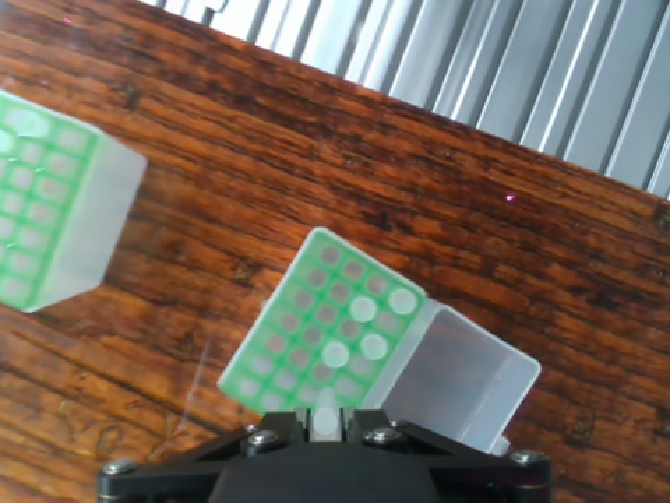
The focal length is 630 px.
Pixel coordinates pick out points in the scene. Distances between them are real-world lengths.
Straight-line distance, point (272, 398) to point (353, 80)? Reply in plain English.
Point (272, 398) and point (353, 80) sit about 27.9 centimetres from each other.

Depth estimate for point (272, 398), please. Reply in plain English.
The camera is separated from point (272, 398) by 40.8 centimetres.

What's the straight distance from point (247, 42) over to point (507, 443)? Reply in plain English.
The Euclidean distance from point (247, 42) to point (507, 443) measures 40.5 centimetres.

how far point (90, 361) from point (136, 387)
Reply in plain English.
The straight-line distance between point (90, 361) and point (136, 387) is 4.5 centimetres.

